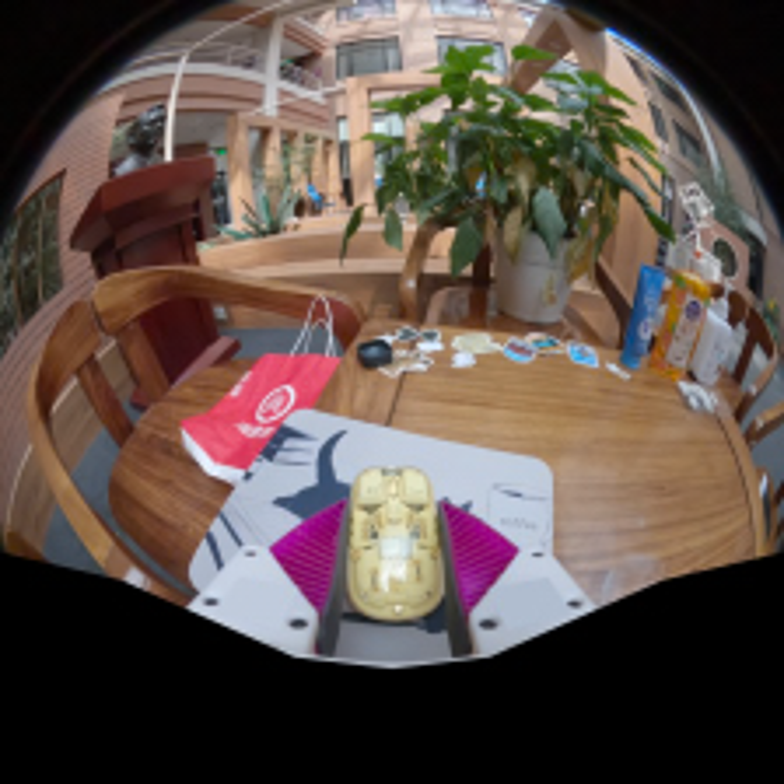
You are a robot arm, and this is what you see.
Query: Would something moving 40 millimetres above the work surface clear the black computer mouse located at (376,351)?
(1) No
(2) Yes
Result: 2
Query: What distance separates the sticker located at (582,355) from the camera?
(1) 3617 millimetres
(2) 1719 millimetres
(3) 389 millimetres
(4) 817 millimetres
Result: 3
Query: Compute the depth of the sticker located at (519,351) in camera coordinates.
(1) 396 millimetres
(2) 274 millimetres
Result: 1
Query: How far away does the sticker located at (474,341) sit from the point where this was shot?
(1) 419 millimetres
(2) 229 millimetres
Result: 1
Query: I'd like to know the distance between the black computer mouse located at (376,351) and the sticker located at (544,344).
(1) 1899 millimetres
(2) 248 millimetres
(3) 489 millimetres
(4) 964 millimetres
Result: 2
